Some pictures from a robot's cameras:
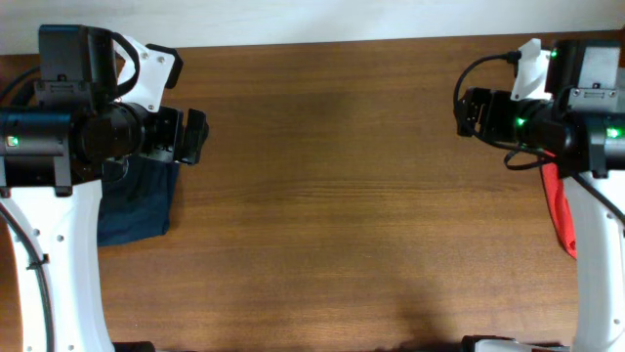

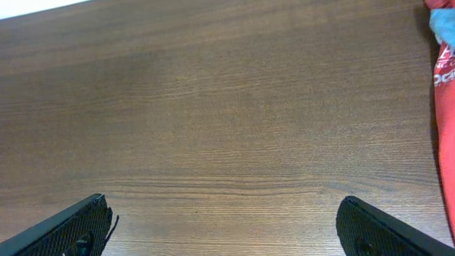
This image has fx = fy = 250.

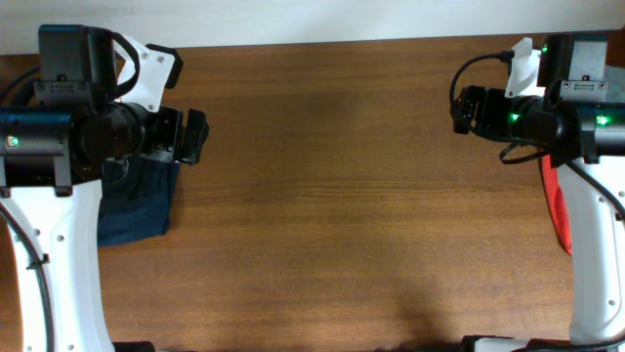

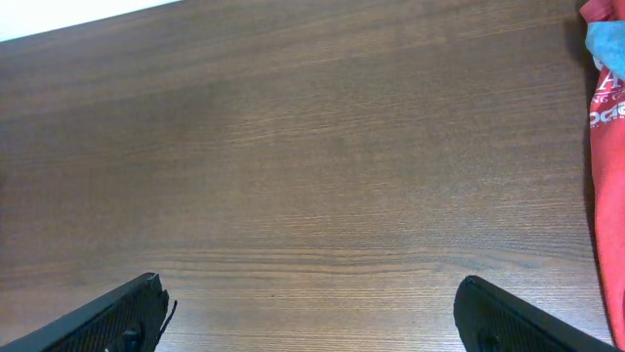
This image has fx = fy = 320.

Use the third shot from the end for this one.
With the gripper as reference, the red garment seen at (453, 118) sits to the right.
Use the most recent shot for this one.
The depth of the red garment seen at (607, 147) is 325 mm.
